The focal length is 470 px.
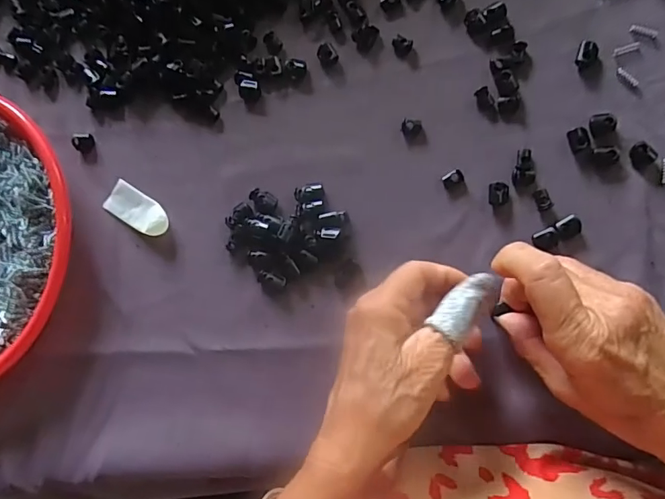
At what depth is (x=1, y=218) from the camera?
369 millimetres

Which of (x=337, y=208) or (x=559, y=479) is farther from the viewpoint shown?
(x=337, y=208)

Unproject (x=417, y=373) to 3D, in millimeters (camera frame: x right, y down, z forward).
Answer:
(44, 64, 242)

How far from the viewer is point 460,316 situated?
0.251 meters

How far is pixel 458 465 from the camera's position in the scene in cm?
28.6

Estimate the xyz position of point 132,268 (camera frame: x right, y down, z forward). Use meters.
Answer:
(-0.153, 0.015, 0.365)

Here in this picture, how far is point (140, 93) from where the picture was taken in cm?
36.8

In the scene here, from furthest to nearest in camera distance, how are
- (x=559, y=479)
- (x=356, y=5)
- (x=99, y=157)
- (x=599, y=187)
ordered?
(x=99, y=157), (x=356, y=5), (x=599, y=187), (x=559, y=479)

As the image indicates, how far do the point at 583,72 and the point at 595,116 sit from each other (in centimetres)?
3.1

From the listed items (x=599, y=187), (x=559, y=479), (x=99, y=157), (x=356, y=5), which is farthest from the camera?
(x=99, y=157)

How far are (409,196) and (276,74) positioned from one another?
0.133 m

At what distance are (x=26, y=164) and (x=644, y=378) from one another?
424 millimetres

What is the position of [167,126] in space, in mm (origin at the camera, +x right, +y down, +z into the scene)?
(-127, -95, 366)

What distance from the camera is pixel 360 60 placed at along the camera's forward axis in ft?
1.116

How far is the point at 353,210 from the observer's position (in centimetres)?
32.9

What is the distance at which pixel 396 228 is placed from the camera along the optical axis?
12.77 inches

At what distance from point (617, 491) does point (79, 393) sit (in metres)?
0.361

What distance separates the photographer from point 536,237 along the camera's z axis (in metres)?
0.304

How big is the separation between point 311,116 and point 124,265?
0.182 m

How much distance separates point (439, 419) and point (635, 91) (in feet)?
0.805

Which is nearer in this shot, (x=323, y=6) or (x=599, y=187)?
(x=599, y=187)

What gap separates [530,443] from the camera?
11.42 inches

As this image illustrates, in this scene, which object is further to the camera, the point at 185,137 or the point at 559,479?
the point at 185,137
